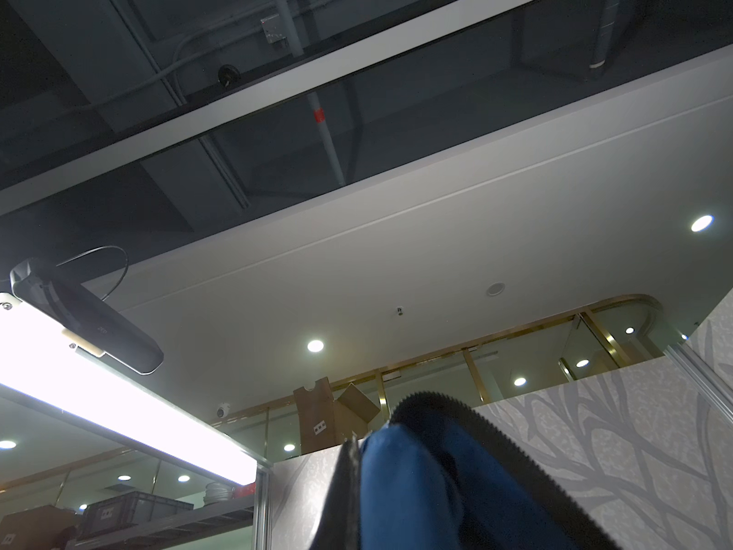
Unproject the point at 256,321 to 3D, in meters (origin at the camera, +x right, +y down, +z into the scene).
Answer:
(-0.746, 0.299, 2.078)

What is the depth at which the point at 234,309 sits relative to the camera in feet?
6.44

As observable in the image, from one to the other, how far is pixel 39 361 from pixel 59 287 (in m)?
0.14

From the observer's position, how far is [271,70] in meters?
1.18

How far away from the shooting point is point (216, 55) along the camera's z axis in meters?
1.47

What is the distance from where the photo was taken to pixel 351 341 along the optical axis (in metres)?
2.42

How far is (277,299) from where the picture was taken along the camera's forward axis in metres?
1.97

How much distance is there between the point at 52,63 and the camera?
4.902 ft

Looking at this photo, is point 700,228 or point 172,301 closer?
point 172,301

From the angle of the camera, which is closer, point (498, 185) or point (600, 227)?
point (498, 185)

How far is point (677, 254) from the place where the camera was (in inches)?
92.91

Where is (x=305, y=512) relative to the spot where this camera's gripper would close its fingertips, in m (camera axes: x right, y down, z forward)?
(-0.141, 0.470, 0.626)

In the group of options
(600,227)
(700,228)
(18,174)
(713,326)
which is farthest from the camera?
(700,228)

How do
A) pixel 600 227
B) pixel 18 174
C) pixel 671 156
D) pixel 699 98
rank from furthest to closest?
pixel 600 227 → pixel 671 156 → pixel 699 98 → pixel 18 174

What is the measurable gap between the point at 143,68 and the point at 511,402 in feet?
6.25

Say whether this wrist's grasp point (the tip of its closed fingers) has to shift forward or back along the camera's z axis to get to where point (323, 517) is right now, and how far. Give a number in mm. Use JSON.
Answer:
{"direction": "back", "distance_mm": 28}

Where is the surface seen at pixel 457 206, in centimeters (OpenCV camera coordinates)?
(50.1, -35.6, 172.7)

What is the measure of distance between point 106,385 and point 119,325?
0.504 ft

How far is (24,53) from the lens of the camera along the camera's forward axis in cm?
145.6

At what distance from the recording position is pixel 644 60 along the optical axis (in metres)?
1.73

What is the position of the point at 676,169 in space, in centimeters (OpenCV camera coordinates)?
(177.9, -56.6, 181.9)

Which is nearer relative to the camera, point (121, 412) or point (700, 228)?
point (121, 412)

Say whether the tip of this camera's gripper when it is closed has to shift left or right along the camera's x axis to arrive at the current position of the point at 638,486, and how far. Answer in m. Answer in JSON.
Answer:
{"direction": "right", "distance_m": 0.533}

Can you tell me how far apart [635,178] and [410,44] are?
1551 millimetres

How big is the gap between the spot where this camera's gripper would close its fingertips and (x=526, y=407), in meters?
0.79

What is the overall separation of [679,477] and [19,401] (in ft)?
3.47

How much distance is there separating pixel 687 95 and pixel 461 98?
1.12 m
